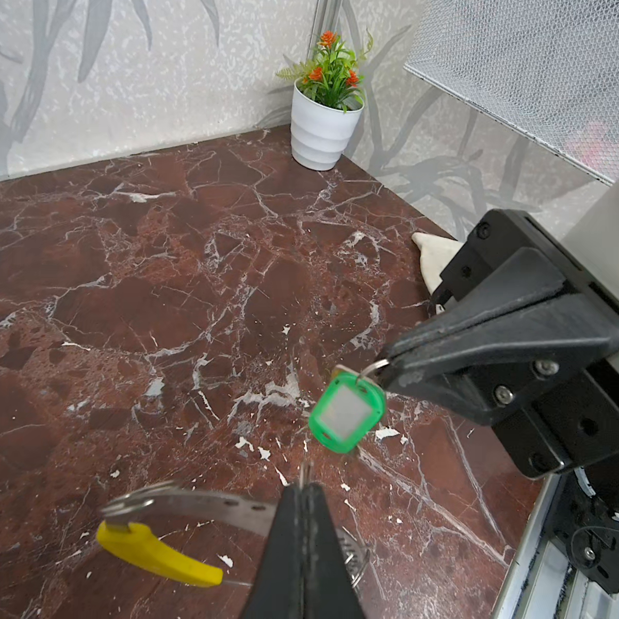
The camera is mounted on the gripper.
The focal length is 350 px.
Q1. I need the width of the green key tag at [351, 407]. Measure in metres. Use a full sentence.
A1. A gripper closing on the green key tag at [351, 407] needs an opening of about 0.021 metres.

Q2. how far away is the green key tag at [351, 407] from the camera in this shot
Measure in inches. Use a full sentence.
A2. Relative to the camera, the green key tag at [351, 407] sits at a depth of 4.9 inches.

